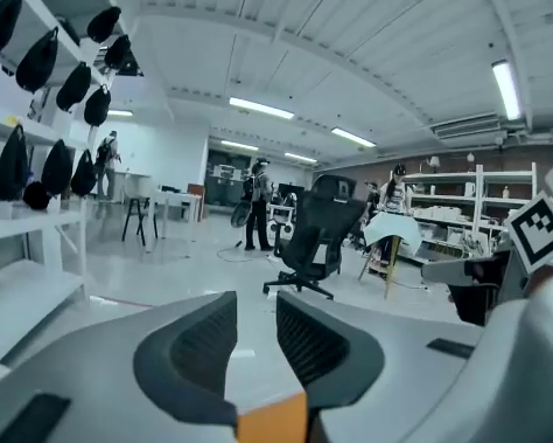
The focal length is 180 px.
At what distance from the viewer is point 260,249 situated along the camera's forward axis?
2.964 meters

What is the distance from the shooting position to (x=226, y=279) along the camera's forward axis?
1704 millimetres

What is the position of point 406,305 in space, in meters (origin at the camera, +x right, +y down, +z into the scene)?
(1.377, 0.896, 1.600)

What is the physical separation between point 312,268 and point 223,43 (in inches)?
116.18

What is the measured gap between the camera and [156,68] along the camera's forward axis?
75.36 inches

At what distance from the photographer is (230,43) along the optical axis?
1674 millimetres

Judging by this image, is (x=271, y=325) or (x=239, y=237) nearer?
(x=271, y=325)

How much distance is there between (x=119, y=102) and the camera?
111.50 inches

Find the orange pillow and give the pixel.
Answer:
(273,435)

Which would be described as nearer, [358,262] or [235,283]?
[235,283]

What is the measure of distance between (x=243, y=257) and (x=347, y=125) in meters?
3.686

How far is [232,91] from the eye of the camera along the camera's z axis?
2880 millimetres

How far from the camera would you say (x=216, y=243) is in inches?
112.54

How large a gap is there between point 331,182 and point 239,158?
402.9 centimetres

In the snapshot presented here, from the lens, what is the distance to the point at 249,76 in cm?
240.5

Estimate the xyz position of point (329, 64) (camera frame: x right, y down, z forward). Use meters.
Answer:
(0.740, -1.975, 1.757)

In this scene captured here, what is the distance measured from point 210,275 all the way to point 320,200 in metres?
1.318
